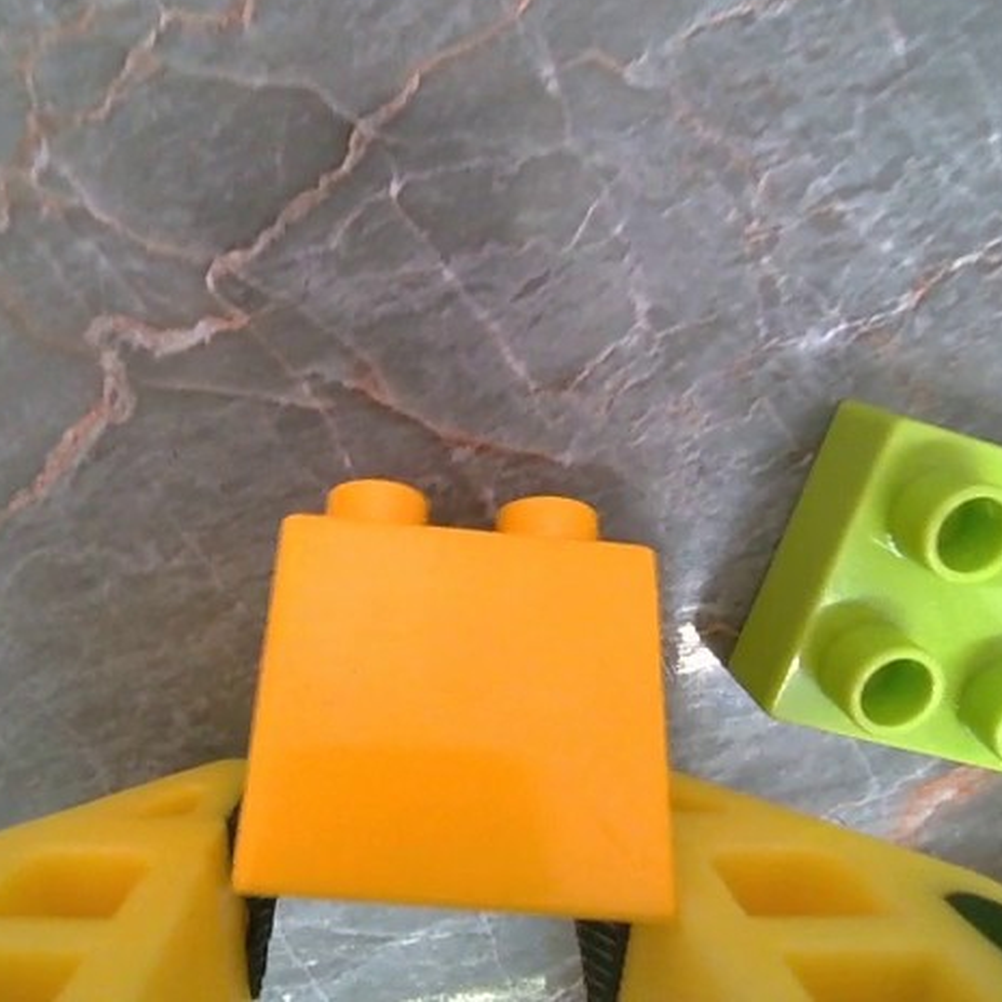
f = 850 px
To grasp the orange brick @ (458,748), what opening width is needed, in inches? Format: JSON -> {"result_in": 1.2}
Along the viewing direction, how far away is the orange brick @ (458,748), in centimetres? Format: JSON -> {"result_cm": 6.4}
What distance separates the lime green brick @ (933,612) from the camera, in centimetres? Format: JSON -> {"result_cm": 8.0}
